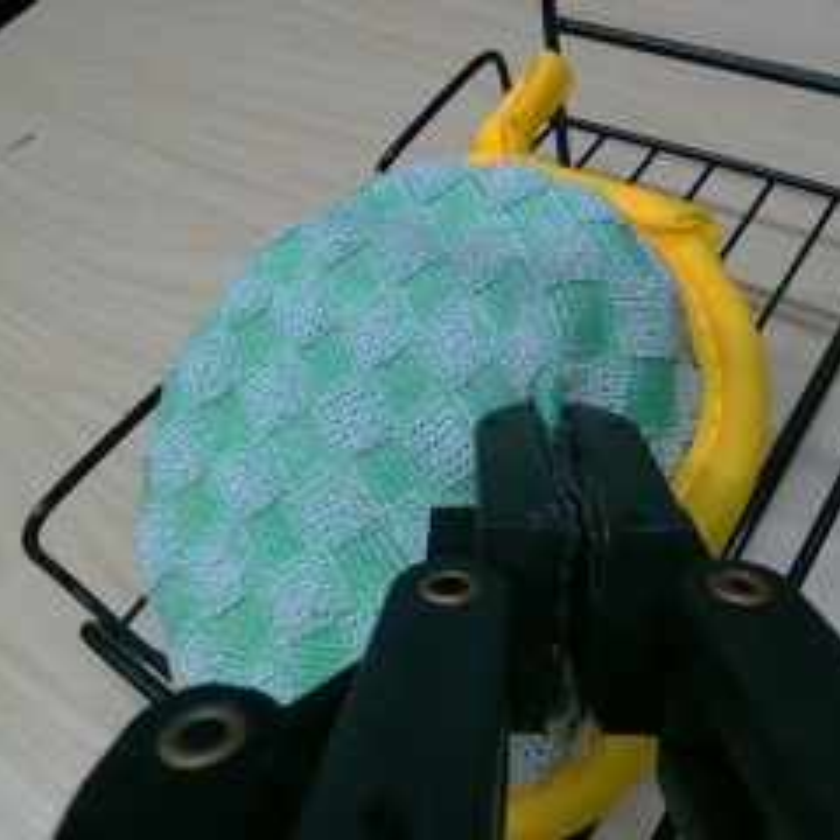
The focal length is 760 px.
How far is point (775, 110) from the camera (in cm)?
27.5
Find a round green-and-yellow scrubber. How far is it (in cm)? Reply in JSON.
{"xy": [502, 281], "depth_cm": 12.3}
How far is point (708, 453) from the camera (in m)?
0.129
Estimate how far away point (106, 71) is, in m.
0.384
